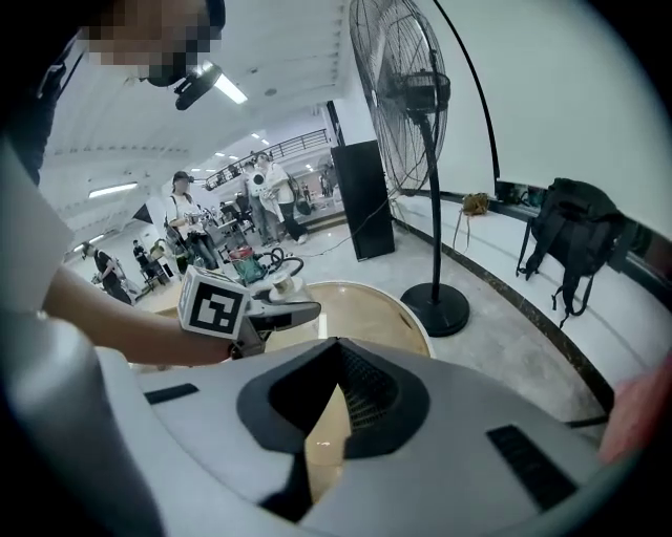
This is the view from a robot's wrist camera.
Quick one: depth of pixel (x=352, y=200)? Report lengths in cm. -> 139.9 centimeters
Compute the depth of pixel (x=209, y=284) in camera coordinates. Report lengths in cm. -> 15.0 centimeters
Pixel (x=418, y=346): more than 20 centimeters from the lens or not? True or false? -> true
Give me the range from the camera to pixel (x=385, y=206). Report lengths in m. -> 1.430 meters
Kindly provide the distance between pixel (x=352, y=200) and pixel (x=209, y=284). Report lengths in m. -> 1.399 meters
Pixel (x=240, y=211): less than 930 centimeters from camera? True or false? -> true
